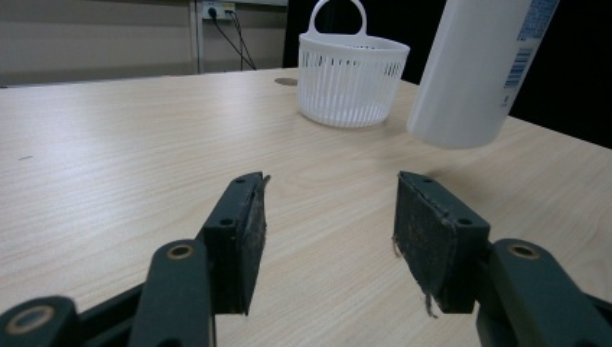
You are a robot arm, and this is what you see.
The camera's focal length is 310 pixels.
**Question:** Estimate the distance between the camera and the white basket at (351,80). Report lengths in inches. Number only.
**Answer:** 13.8

**Question:** What's the length of the vector from the white basket at (351,80) to the point at (124,250)? Report lengths in inches. Number only.
**Answer:** 10.8

**Question:** distance camera the point at (189,133)
Report lengths in inches. Number only.
**Answer:** 13.0

